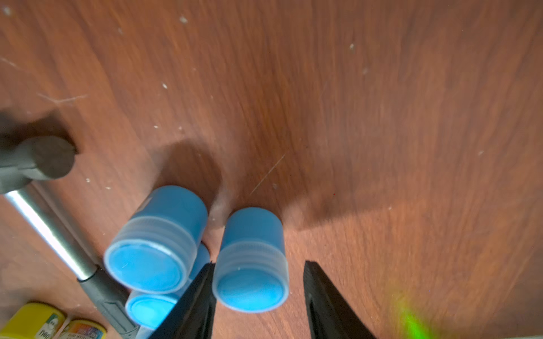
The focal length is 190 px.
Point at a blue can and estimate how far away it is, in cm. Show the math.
Position in the image: (150, 257)
Opposite edges: (130, 219), (194, 263)
Span in the image = √((194 - 130)² + (263 - 219)²) = 78 px
Actual span ≈ 3.1 cm
Distance = focal length · actual span / span in the image = 190 · 3.1 / 78 = 7.6 cm
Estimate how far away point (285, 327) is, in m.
0.163
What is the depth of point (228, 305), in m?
0.079
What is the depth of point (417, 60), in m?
0.067
